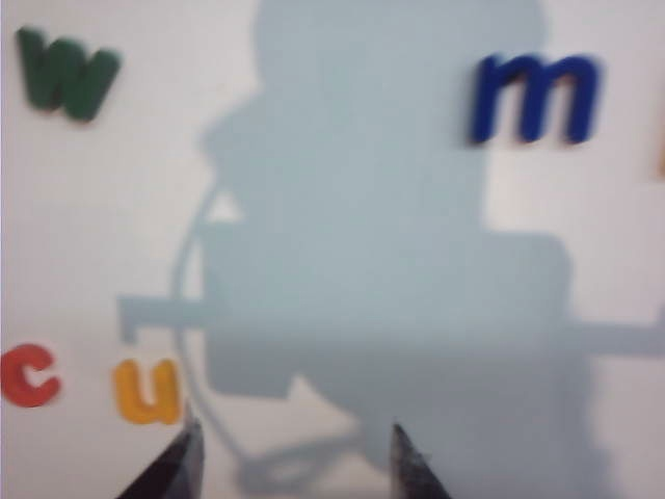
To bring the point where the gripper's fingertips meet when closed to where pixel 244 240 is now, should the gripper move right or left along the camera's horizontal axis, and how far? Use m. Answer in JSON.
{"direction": "left", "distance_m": 0.023}

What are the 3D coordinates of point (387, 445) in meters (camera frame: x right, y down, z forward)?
(0.017, 0.071, 0.170)

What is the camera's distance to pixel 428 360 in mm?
161

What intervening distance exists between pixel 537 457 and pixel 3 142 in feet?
0.695

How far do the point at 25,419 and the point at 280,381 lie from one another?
10.5 centimetres

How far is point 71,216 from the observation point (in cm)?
16.4

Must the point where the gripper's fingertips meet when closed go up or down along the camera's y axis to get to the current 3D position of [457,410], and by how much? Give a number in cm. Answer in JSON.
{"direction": "down", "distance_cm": 1.9}

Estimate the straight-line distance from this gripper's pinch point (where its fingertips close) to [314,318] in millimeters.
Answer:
67

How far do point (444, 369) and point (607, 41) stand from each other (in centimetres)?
11.0

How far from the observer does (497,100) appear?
0.136 meters

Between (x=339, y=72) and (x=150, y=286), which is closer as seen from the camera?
(x=339, y=72)

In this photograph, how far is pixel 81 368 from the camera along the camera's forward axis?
17.7 centimetres

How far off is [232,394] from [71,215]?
0.084m

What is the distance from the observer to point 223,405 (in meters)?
0.174

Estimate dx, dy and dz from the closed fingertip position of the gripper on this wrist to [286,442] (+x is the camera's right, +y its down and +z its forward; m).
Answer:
(-0.010, 0.034, 0.078)

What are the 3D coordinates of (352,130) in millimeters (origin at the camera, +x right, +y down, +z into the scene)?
(4, -36, 146)

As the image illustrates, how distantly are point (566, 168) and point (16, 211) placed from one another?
182 millimetres

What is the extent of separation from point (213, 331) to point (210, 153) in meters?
0.062

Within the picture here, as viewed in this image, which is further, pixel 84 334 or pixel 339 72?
pixel 84 334

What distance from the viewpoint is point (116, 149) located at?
0.156m

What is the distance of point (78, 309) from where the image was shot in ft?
0.563

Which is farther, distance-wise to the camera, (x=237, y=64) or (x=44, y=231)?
(x=44, y=231)

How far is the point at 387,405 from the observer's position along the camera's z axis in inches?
6.54

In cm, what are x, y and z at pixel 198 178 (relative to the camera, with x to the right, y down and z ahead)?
(-4.6, -2.3, 15.5)

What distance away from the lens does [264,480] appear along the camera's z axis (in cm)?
17.9
